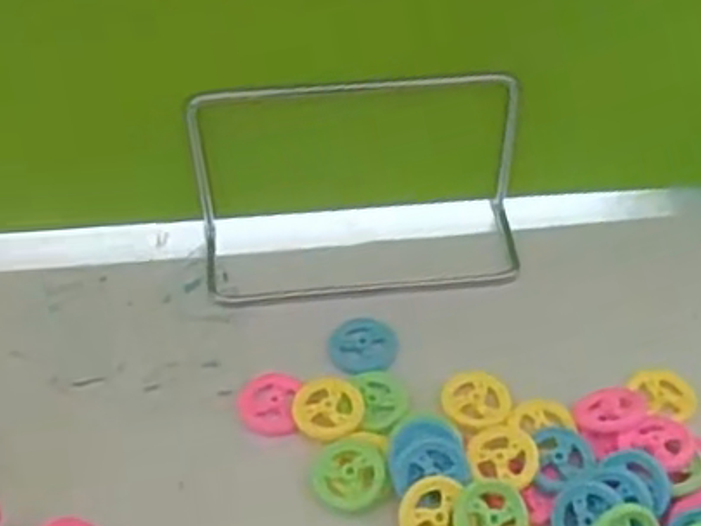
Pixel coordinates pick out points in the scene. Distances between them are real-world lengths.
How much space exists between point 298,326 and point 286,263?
0.04 metres

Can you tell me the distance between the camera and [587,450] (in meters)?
0.40

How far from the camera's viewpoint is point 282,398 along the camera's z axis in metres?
0.43

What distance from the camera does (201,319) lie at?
465 millimetres

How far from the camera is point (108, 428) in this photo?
1.383 ft

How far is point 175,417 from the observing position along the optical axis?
42.5 cm

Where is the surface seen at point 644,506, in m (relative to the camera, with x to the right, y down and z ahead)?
(0.111, 0.091, 0.373)

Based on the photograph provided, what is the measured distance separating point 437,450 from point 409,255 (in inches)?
4.83

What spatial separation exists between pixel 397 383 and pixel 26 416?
0.16 metres

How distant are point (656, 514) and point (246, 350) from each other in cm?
19.0

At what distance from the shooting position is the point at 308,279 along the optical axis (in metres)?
0.48

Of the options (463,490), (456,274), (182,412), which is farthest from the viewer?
(456,274)

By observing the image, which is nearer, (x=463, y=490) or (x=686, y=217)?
(x=463, y=490)

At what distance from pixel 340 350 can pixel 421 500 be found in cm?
9.0

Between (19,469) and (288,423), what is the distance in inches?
4.25

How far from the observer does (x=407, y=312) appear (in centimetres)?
48.2

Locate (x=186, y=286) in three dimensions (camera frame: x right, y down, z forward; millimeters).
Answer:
(-78, 11, 478)

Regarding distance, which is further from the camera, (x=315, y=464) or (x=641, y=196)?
(x=641, y=196)

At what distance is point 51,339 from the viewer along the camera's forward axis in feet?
1.50

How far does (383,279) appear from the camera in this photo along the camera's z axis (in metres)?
0.48

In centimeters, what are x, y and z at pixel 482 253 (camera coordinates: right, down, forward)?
(6.4, -0.5, 48.8)

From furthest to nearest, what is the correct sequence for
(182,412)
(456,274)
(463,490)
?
(456,274)
(182,412)
(463,490)

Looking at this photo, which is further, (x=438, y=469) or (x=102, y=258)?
(x=102, y=258)
